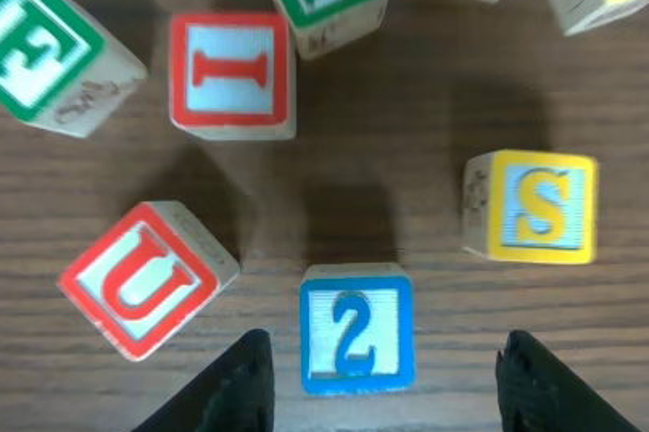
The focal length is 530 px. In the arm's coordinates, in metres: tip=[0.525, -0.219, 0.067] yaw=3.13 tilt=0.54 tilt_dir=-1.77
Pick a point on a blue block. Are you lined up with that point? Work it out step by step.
Blue block: pixel (355, 307)
Going straight down, the gripper lands at: (359, 317)
Offset right in the picture ~ -0.001 m
Offset up in the picture ~ 0.002 m
Picture right, in the arm's axes = (cos(yaw), sin(yaw)) = (cos(3.13), sin(3.13)) = (-1.000, 0.012)
Picture up, in the arm's axes = (-sin(yaw), cos(yaw)) = (-0.012, -1.000)
Move = offset right * picture right + offset up * picture up = -0.001 * (-1.000, 0.012) + 0.002 * (-0.012, -1.000) = (0.001, -0.002) m
Target = tip + move = (0.525, -0.219) + (0.001, -0.002) = (0.526, -0.221) m
Length of the move = sqrt(0.001**2 + (-0.002)**2) = 0.002 m
Lined up (within 0.02 m)? 0.002 < 0.02, so yes
